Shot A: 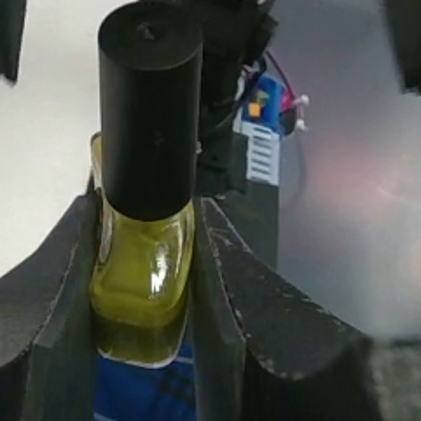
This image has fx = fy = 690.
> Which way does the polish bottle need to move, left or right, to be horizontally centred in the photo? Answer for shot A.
right
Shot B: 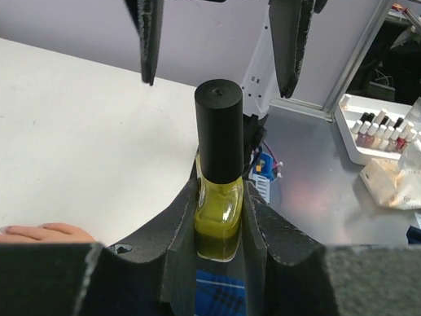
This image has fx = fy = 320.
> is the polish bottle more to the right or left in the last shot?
right
